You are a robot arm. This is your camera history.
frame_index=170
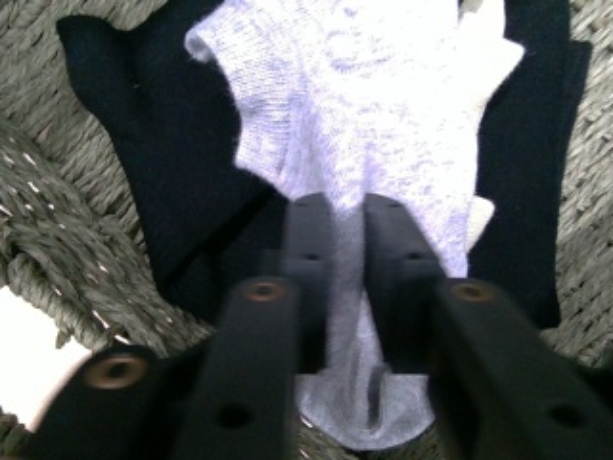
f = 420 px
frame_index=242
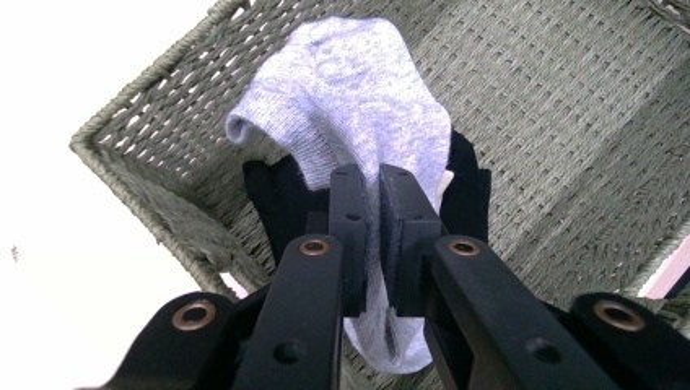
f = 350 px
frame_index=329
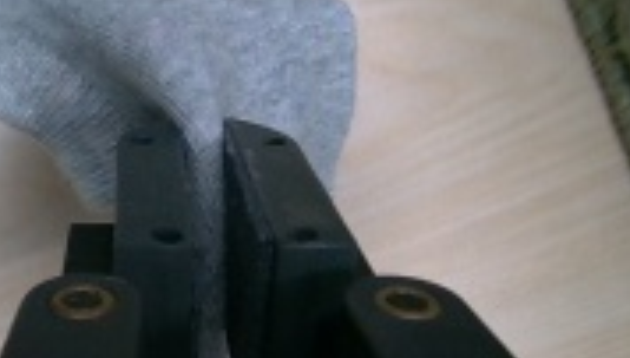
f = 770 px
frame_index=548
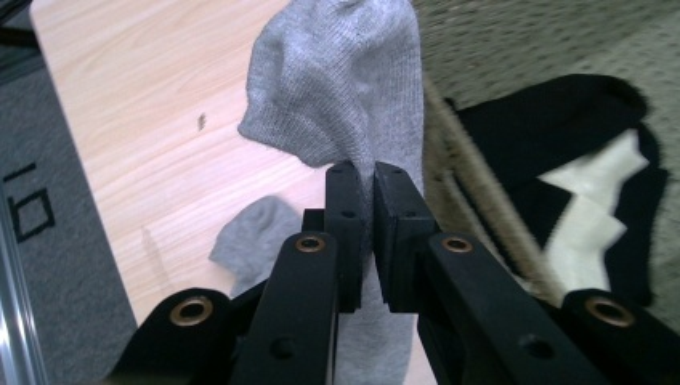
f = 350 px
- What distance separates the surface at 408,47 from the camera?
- 11.6 cm
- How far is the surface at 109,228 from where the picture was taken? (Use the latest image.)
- 28.8 cm
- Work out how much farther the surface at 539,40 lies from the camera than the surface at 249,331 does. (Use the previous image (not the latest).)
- 12.3 cm
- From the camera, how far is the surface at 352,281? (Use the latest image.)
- 8.8 cm
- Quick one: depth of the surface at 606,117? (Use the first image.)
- 15.5 cm
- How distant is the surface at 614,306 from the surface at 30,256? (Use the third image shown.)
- 14.3 cm
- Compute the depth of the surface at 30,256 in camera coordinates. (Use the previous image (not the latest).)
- 17.2 cm
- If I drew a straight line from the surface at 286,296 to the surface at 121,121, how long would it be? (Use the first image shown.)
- 10.5 cm
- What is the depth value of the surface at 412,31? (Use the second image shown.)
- 29.6 cm
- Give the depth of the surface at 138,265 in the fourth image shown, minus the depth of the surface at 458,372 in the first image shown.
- 21.7 cm
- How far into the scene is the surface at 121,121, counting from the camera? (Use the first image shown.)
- 14.4 cm
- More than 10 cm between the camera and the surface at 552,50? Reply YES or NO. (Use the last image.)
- YES
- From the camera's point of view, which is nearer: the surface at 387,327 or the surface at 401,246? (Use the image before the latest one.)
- the surface at 387,327
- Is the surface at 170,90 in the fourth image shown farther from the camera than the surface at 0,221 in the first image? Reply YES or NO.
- YES
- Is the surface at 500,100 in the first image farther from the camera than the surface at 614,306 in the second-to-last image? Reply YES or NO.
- NO
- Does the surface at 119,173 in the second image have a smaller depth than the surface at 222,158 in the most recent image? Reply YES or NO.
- YES
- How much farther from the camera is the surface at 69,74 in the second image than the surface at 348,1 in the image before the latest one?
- 10.2 cm
